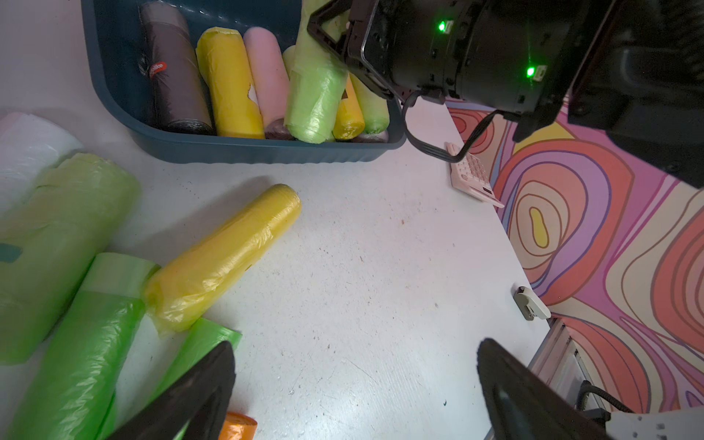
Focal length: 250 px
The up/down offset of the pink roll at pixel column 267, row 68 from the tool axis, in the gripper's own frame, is 0.104 m up.
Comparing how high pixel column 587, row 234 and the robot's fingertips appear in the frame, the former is higher.
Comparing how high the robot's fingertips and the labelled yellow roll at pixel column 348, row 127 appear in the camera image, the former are lower.
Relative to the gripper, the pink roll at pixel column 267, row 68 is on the left.
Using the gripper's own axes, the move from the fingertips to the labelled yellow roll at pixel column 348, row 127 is 0.006 m to the left, 0.040 m up and 0.266 m forward.
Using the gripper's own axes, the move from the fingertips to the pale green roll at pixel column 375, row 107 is 0.030 m to the right, 0.059 m up and 0.305 m forward.
